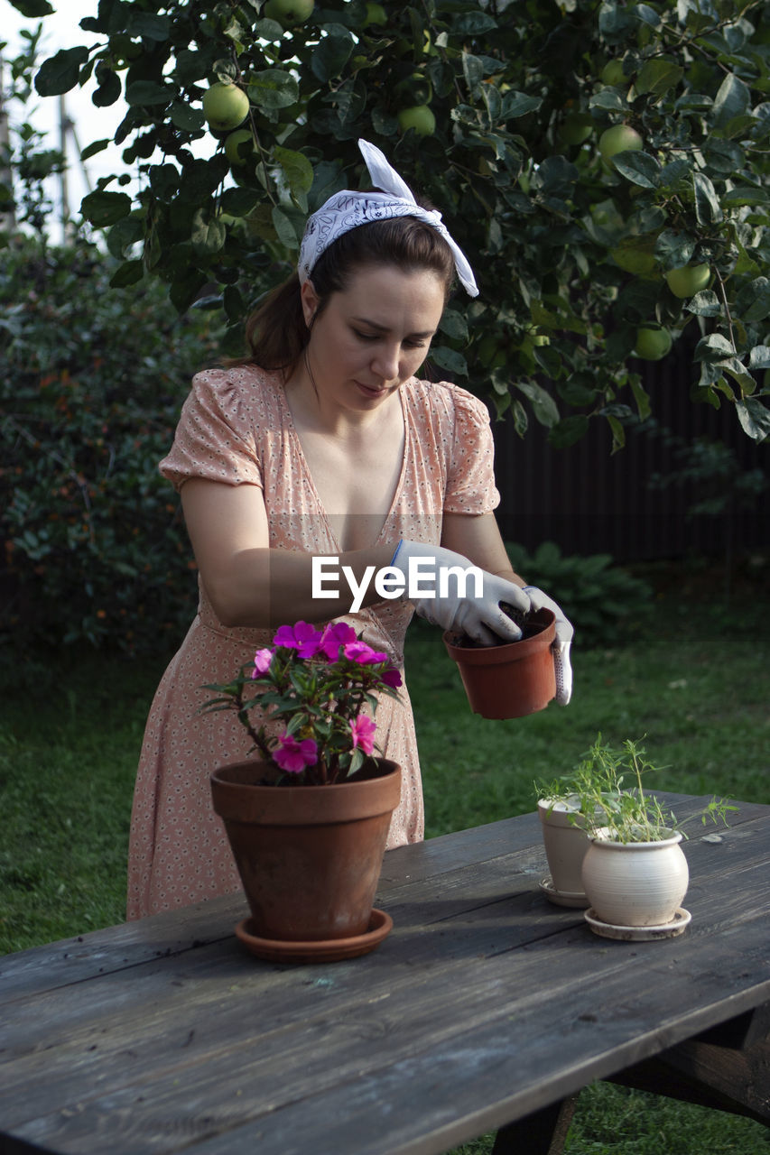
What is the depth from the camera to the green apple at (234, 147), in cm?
205.1
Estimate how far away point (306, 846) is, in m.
1.395
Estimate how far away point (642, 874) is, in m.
1.479
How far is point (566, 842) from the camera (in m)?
1.612
